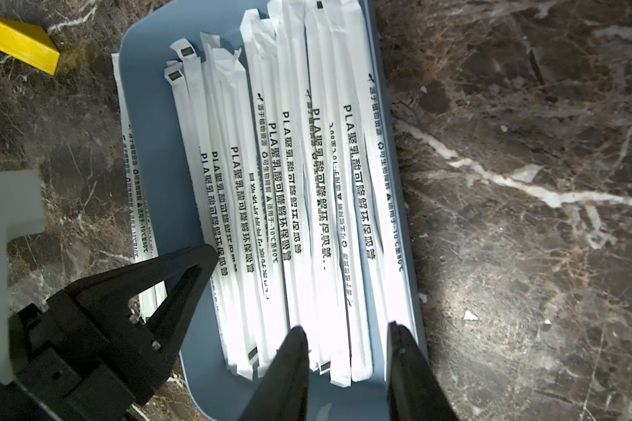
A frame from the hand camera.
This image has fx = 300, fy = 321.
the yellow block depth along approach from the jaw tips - 25cm
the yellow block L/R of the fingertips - left
